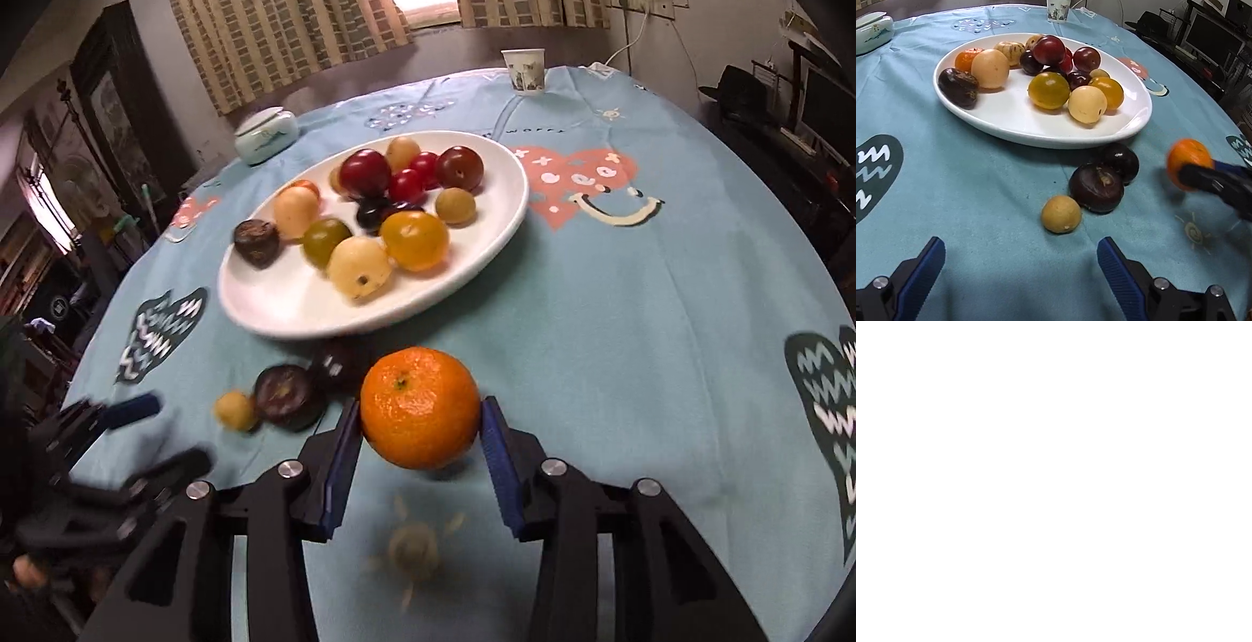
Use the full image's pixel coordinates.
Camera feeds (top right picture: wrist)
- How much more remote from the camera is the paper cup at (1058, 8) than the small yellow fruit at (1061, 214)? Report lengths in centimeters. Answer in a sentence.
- Depth difference is 35.7 centimeters.
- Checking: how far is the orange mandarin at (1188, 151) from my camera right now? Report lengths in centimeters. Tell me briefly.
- Looks like 15.4 centimeters.
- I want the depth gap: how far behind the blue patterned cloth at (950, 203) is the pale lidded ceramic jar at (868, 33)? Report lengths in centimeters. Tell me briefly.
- Roughly 14.7 centimeters farther from the camera.
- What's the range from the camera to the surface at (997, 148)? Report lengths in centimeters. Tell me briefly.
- Around 18.4 centimeters.
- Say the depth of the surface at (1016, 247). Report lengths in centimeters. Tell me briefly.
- 13.1 centimeters.
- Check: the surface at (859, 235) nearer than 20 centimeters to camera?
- Yes
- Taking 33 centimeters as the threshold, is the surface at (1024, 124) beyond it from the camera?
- No
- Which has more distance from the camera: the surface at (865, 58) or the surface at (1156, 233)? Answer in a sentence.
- The surface at (865, 58), it's more distant.
